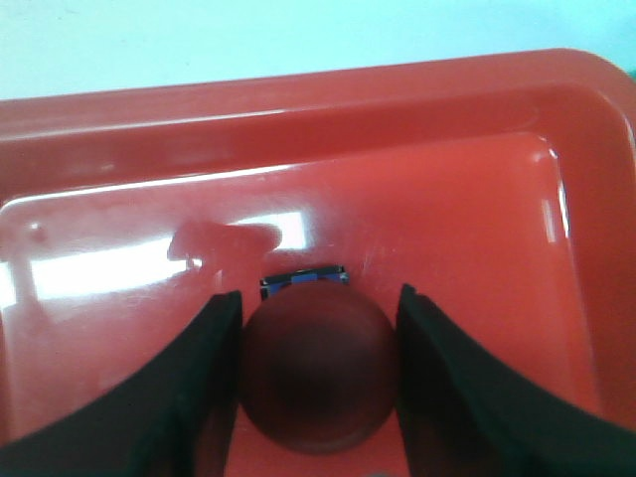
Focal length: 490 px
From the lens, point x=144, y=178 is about 180mm away.
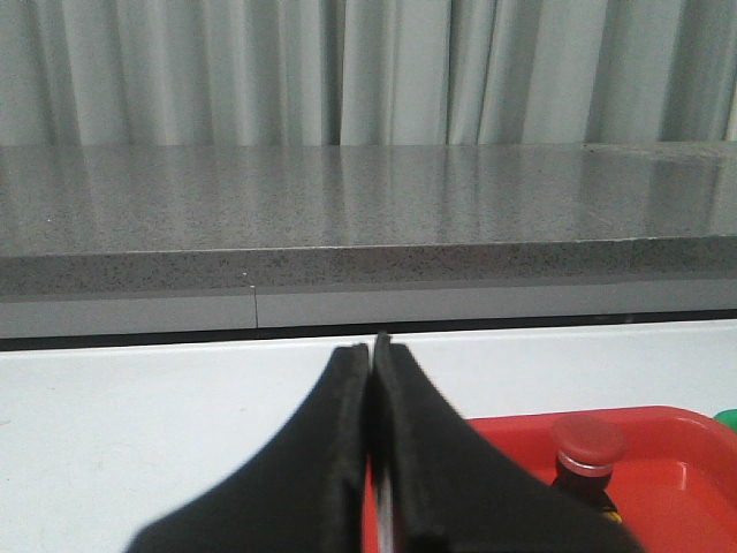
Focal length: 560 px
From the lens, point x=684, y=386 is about 493mm away.
